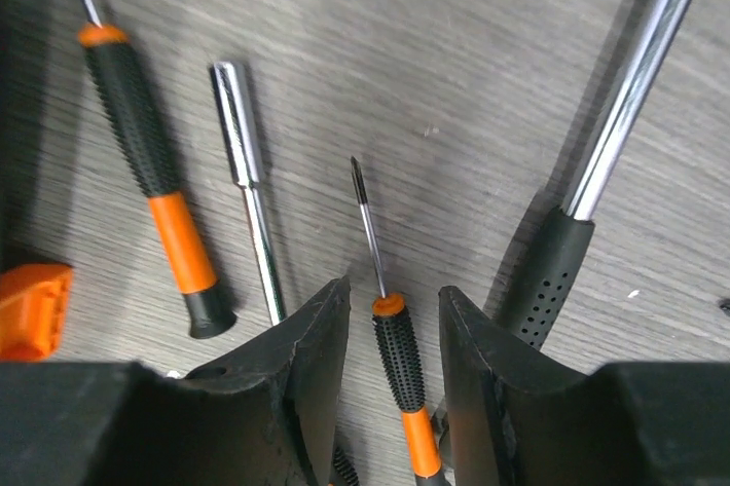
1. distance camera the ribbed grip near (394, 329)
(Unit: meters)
0.150 m
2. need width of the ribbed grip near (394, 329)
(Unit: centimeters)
1.3 cm
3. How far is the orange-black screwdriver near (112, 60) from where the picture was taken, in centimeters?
11.7 cm
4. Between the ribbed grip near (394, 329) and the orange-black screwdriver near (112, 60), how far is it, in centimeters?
11.3 cm
